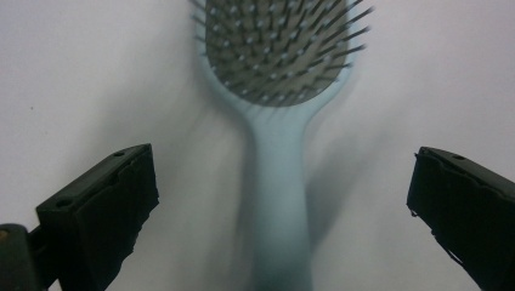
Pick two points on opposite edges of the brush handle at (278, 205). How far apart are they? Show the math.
Real size ≈ 2.2 cm
Endpoints: (254, 206), (305, 204)
Size in pixels = √((305 - 254)² + (206 - 204)²) = 51 px
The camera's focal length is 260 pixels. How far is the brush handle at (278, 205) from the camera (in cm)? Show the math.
Distance from the camera = focal length · real size / size in pixels = 260 · 2.2 / 51 = 11.2 cm
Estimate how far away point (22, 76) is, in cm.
13.7
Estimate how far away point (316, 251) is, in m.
0.132
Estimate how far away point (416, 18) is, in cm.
13.0
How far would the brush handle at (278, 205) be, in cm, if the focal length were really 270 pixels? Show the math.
Distance from the camera = focal length · real size / size in pixels = 270 · 2.2 / 51 = 11.6 cm
